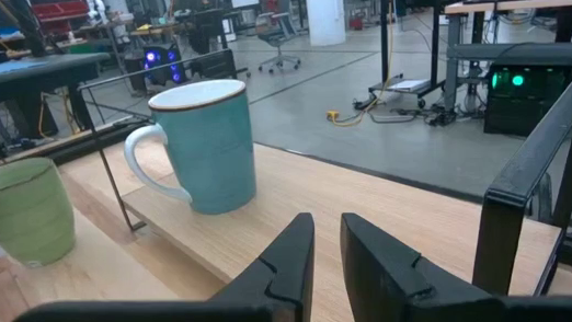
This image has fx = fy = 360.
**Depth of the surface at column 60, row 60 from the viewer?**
Looking through the camera, the surface at column 60, row 60 is about 40.5 inches away.

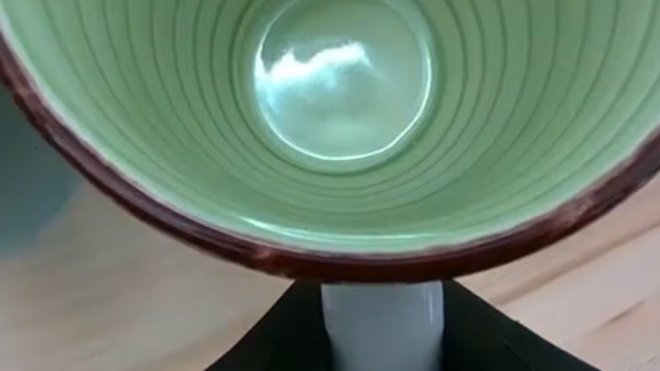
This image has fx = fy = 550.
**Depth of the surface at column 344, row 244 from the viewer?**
Looking through the camera, the surface at column 344, row 244 is about 2.4 inches away.

